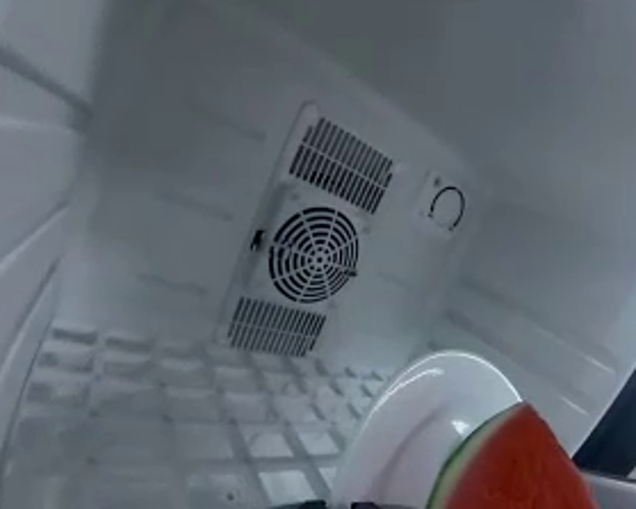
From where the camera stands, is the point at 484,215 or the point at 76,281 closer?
point at 76,281
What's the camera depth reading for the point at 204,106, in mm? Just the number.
221
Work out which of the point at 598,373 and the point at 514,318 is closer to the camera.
point at 598,373
